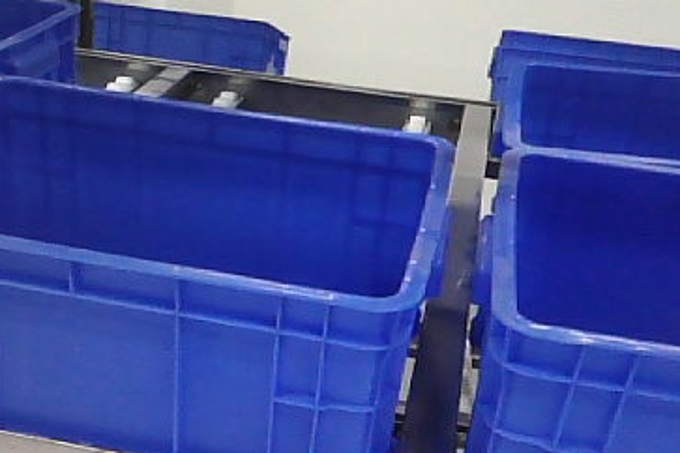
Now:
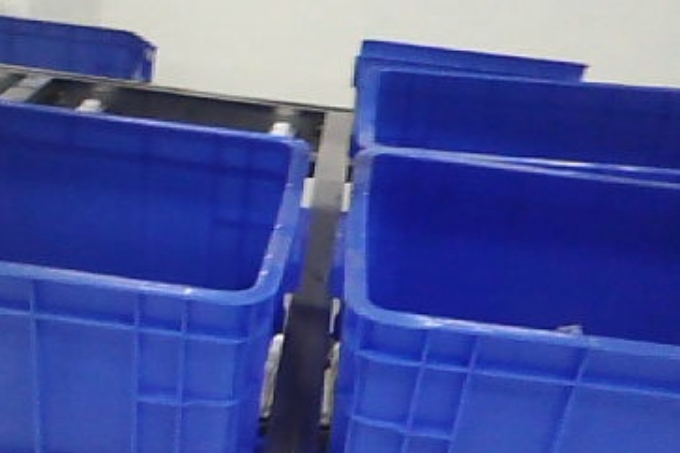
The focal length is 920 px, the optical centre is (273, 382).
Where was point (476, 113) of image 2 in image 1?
[629, 110]
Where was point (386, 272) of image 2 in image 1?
[532, 279]
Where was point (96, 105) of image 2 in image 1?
[232, 97]
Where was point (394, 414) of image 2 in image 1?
[540, 430]
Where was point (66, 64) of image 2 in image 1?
[202, 55]
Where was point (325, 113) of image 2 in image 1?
[463, 106]
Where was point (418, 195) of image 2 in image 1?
[567, 198]
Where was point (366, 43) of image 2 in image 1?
[506, 33]
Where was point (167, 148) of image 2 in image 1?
[309, 146]
